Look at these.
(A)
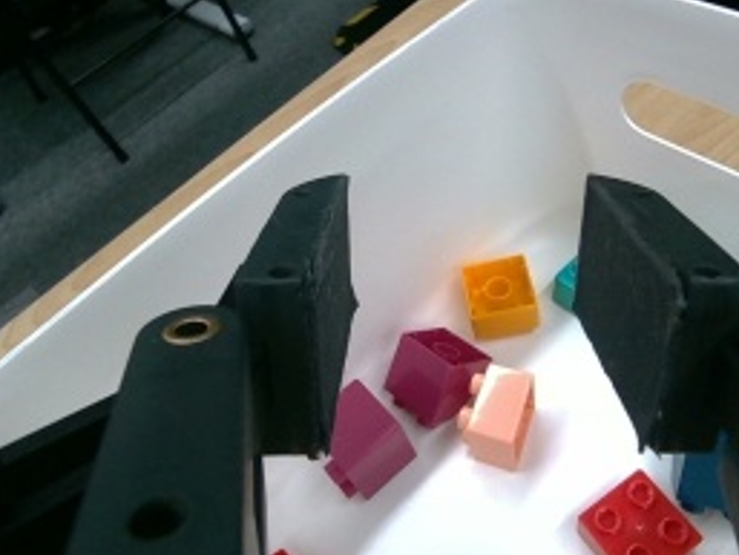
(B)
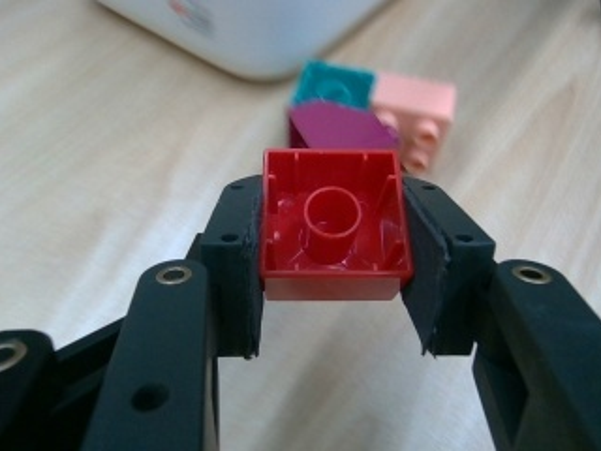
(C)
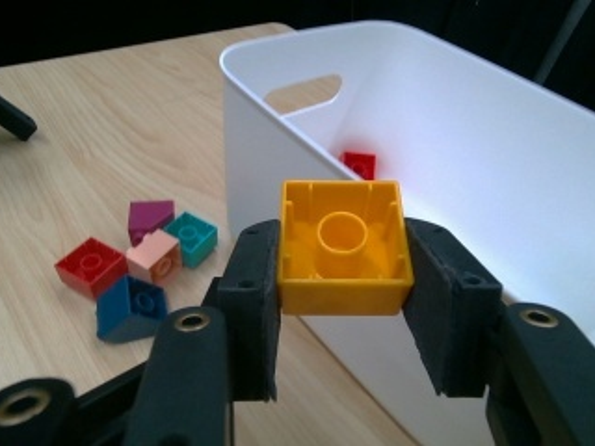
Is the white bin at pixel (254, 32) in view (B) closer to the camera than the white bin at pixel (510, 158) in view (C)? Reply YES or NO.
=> YES
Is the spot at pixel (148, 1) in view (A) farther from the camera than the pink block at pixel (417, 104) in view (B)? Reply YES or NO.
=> YES
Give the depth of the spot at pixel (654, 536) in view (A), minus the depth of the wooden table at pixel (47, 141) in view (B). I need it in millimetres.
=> 35 mm
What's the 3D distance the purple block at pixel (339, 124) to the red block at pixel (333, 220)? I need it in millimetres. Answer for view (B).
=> 53 mm
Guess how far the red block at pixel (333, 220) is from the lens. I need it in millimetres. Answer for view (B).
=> 110 mm
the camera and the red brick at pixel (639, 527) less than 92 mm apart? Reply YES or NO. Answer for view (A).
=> NO
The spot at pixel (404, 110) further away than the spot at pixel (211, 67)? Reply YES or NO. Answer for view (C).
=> NO
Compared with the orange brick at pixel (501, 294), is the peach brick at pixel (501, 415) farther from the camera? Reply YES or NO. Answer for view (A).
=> NO
